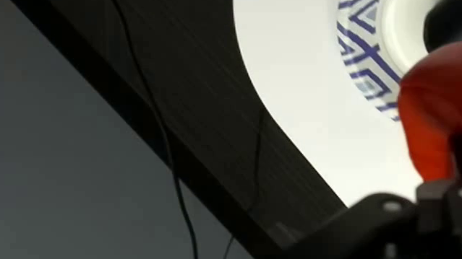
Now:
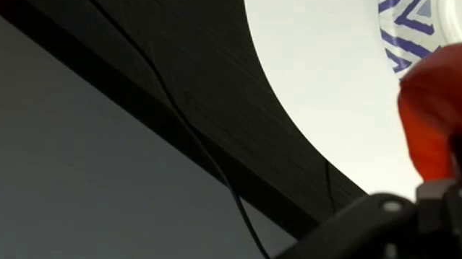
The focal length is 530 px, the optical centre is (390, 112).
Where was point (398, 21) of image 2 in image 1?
[351, 18]
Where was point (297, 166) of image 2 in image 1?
[229, 145]
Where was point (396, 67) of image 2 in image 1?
[343, 52]
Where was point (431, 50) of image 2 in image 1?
[370, 45]
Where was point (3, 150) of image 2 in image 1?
out of view
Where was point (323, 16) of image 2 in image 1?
[294, 5]
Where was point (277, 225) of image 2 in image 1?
[198, 198]
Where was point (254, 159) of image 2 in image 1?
[188, 131]
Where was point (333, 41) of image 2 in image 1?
[298, 25]
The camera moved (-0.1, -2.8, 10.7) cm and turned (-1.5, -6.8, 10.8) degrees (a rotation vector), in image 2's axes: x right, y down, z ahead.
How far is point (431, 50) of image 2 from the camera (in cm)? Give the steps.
Same point in image 1: (370, 45)
Lens distortion: small
Corrected for the turn = (370, 45) rotated by (1.5, 6.8, -10.8) degrees = (419, 30)
Shift in y = 30 − 50 = -20 px
Pixels from centre = 30 − 112 = -82 px
Depth = (focal length × move down − pixels from centre × move ahead) ÷ shift = (530 × (-2.8) − (-82) × 10.7) ÷ (-20) = (-1484 − (-877.4)) ÷ (-20) = -606.6 ÷ (-20) = 30.3 cm
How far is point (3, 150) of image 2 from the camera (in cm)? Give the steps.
Same point in image 1: out of view, so can't triangulate
Estimated depth ≈ 130.4 cm
